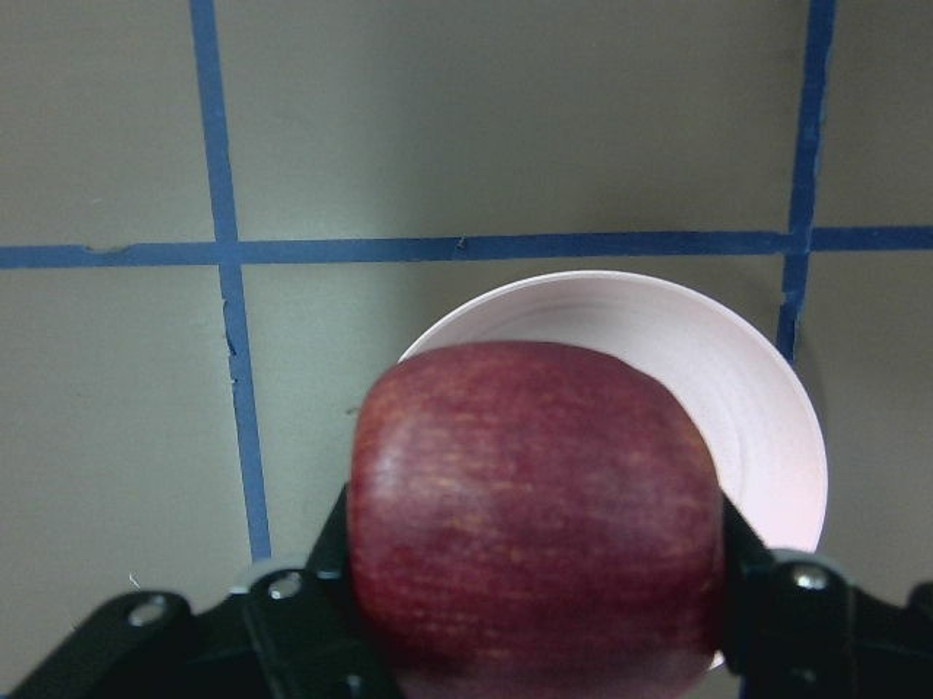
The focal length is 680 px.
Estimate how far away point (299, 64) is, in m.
0.274
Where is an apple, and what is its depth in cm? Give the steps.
Pixel: (535, 495)
Edge pixels: (349, 519), (720, 519)
Apparent size = 720 - 349 = 371 px
True size: about 6.4 cm
Depth = focal length * true size / apparent size = 680 * 6.4 / 371 = 11.7 cm
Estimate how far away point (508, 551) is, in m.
0.104
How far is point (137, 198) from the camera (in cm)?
29.1
